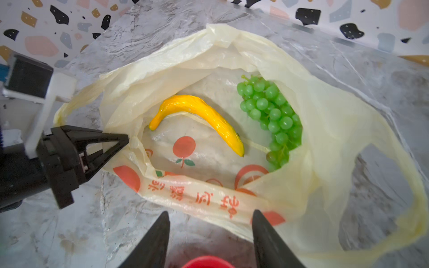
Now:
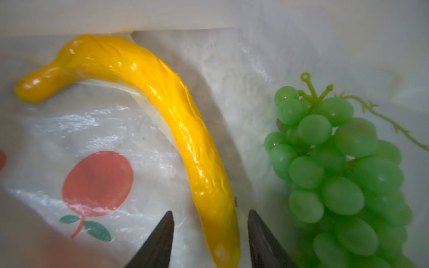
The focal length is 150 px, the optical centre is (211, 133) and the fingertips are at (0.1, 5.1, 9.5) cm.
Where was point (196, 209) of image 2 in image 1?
[223, 143]
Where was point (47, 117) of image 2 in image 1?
[157, 134]
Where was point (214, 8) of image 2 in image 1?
[200, 71]
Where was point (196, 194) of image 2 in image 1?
[224, 137]
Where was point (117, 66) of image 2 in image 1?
[178, 104]
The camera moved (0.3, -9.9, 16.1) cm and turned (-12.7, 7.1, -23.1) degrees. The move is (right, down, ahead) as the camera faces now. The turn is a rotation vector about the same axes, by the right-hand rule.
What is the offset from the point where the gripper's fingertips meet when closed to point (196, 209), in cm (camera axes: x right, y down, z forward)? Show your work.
In image 1: (223, 143)
Lens distortion: small
With the camera's turn undone = (223, 143) rotated by (12.7, -7.1, 23.1) degrees = (207, 111)
Parallax in y = 111 - 209 = -98 px
Pixels from centre = 111 - 133 = -22 px
Depth = (focal length * move down - pixels from centre * move ahead) / parallax = (150 * (-9.9) - (-22) * 16.1) / (-98) = (-1485 - (-354.2)) / (-98) = -1130.8 / (-98) = 11.5 cm
Right of the camera: about -1.1 cm
Down from the camera: about 5.5 cm
From the fingertips = (right, down, depth) - fingertips = (-1.1, 5.5, 11.5) - (0.1, 5.1, 9.5) = (-1.2, 0.4, 2.0) cm
Between the fingers? no
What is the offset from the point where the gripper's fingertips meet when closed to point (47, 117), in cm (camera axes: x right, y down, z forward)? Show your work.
In image 1: (157, 134)
Lens distortion: small
With the camera's turn undone = (157, 134) rotated by (12.7, -7.1, 23.1) degrees = (144, 73)
Parallax in x = 144 - 47 = 97 px
Pixels from centre = 144 - 211 = -67 px
Depth = (focal length * move right - pixels from centre * move ahead) / parallax = (150 * 0.3 - (-67) * 16.1) / 97 = (45 - (-1078.7)) / 97 = 1123.7 / 97 = 11.6 cm
Right of the camera = (x - centre x) * depth / focal length = (47 - 211) * 11.6 / 150 = -12.7 cm
Down from the camera = (y - centre y) * depth / focal length = (117 - 133) * 11.6 / 150 = -1.2 cm
From the fingertips = (right, down, depth) - fingertips = (-12.7, -1.2, 11.6) - (0.1, 5.1, 9.5) = (-12.8, -6.3, 2.1) cm
Between the fingers? no
